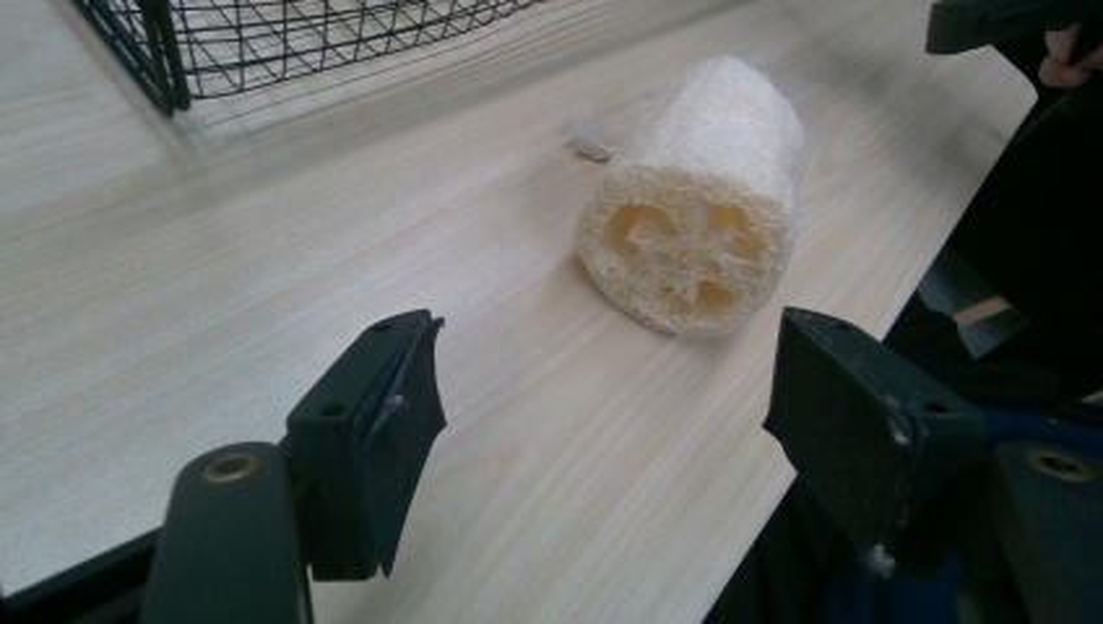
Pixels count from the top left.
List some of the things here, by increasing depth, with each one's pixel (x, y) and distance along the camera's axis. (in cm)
1. black wire basket: [178, 53]; 15.1 cm
2. beige loofah sponge: [688, 227]; 16.1 cm

